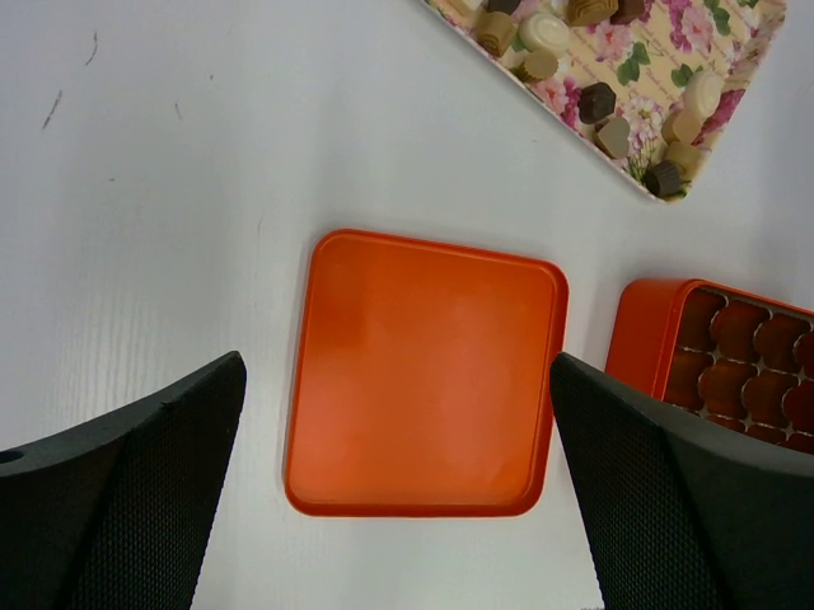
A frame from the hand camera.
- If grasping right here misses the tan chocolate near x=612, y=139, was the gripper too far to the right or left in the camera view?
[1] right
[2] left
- [2]
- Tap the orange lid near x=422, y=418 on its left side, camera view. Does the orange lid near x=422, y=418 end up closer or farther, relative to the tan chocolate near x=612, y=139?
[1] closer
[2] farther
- [1]
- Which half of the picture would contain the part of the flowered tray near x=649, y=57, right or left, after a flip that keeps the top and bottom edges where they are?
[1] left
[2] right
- [1]
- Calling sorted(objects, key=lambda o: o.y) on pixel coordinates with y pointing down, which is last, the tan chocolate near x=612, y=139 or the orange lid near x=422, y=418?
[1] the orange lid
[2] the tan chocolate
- [1]
